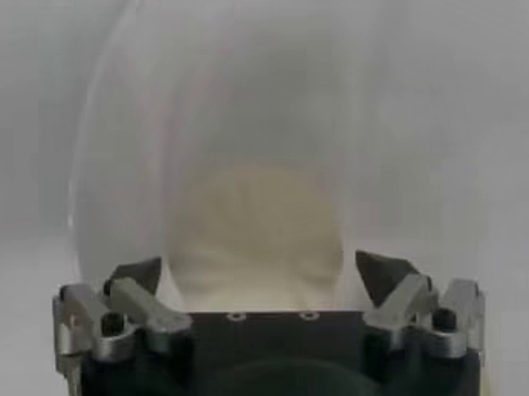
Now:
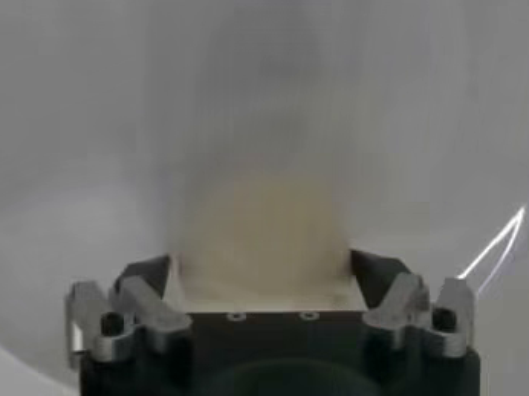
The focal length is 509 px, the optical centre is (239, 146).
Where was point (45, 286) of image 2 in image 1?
hidden
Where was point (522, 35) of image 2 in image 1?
out of view
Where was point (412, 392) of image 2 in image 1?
on the gripper
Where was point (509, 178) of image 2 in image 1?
out of view
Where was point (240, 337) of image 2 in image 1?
on the gripper
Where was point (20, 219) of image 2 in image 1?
hidden
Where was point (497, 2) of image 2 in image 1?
out of view
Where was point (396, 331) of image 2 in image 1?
on the gripper
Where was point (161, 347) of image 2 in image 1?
on the gripper
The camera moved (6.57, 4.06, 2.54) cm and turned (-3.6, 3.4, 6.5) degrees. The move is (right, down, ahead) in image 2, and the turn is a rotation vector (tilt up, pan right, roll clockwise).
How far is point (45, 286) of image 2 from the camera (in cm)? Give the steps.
In image 1: hidden, so can't triangulate
Estimated depth ≈ 22.8 cm
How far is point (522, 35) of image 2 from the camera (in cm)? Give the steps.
In image 1: out of view, so can't triangulate
Estimated depth ≈ 25.7 cm
